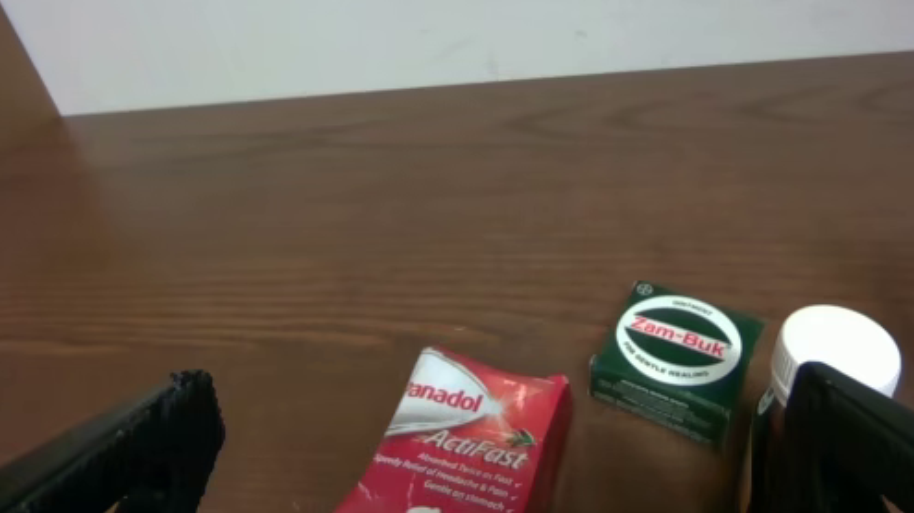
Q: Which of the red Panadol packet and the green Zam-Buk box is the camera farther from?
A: Probably the green Zam-Buk box.
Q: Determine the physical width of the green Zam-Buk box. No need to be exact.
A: Just about 60 millimeters.
